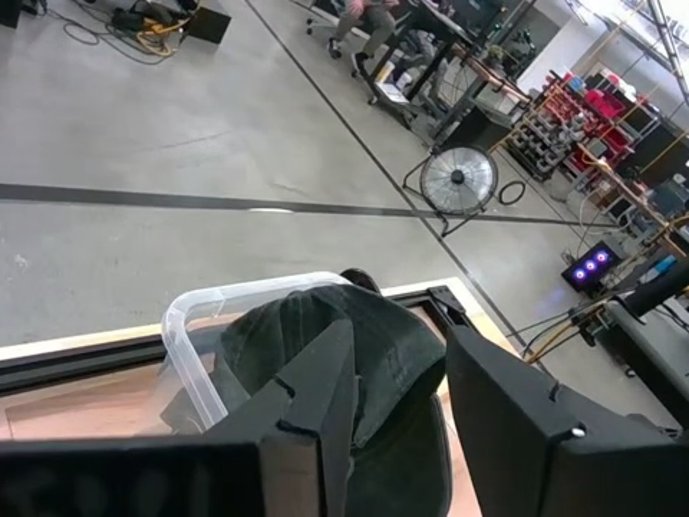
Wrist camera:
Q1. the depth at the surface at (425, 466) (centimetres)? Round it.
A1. 35 centimetres

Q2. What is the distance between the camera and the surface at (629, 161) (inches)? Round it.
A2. 174 inches

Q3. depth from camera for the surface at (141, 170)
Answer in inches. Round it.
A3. 68 inches

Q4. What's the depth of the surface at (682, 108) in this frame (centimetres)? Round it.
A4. 423 centimetres

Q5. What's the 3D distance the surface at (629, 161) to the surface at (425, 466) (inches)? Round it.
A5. 198 inches

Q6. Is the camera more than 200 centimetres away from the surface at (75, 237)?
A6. no

